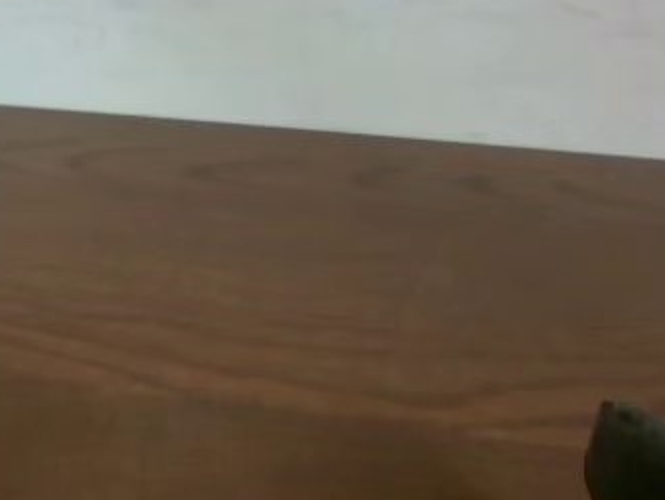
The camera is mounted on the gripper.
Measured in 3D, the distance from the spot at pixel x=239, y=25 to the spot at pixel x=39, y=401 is 370 mm.
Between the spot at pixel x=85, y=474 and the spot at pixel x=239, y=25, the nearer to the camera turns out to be the spot at pixel x=85, y=474.
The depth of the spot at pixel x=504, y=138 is 608 mm.
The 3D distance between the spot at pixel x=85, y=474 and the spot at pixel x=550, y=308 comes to 283 mm.
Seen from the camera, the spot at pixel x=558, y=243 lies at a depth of 483 mm.
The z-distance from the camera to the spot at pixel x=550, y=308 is 419 mm.
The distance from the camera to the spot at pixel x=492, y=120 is 598 mm.
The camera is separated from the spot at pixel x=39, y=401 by 313 mm.
